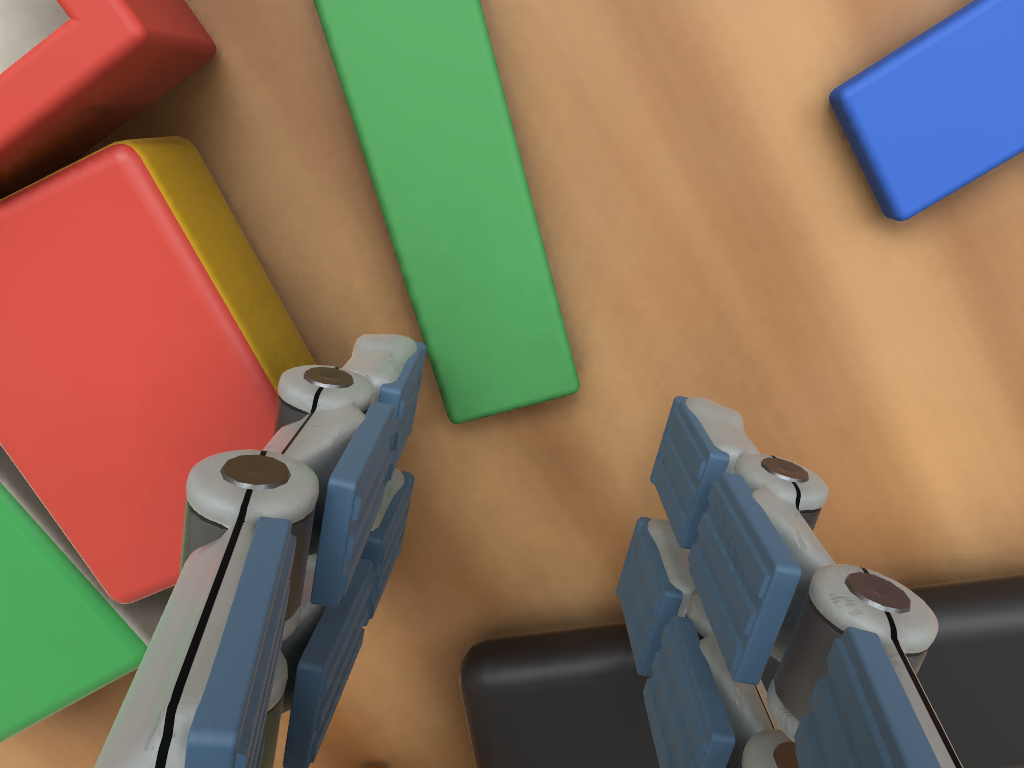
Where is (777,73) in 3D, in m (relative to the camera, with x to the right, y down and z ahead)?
(0.053, -0.062, 0.158)

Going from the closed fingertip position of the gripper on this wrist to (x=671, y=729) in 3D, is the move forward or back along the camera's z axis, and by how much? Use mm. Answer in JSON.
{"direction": "back", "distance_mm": 22}

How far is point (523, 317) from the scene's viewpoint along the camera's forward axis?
16.6 cm

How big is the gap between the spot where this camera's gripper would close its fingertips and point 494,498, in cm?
4.3

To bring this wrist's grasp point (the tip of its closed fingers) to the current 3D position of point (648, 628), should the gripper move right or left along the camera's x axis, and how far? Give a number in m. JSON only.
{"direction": "right", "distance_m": 0.022}

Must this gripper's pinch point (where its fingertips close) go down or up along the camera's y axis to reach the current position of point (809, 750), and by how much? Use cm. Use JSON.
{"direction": "down", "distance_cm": 1.7}

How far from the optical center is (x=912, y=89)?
0.498 ft

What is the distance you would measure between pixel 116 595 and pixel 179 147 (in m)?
0.091

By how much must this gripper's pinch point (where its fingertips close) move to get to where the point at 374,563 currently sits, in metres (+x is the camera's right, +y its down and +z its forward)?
(-0.027, 0.006, -0.006)

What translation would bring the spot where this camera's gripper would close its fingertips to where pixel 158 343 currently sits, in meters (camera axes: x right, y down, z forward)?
(-0.067, -0.033, -0.002)

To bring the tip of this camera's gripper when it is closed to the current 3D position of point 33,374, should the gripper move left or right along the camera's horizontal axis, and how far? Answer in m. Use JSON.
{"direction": "left", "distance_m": 0.091}

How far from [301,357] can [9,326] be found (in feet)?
0.172

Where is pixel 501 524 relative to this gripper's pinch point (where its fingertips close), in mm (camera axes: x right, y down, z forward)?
(-5, 8, 45)

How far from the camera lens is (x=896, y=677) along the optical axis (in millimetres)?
84

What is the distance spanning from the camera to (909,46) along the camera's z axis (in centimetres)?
15.1

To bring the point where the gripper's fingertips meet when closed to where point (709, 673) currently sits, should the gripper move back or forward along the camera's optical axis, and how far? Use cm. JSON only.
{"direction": "back", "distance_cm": 2.3}

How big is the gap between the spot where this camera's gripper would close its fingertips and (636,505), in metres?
0.051

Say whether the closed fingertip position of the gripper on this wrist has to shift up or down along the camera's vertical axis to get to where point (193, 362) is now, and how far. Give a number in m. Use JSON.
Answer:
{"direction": "up", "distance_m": 0.029}

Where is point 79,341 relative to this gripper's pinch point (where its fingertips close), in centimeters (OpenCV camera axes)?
(-8.2, -3.3, -0.2)

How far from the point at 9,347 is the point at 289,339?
0.050 meters
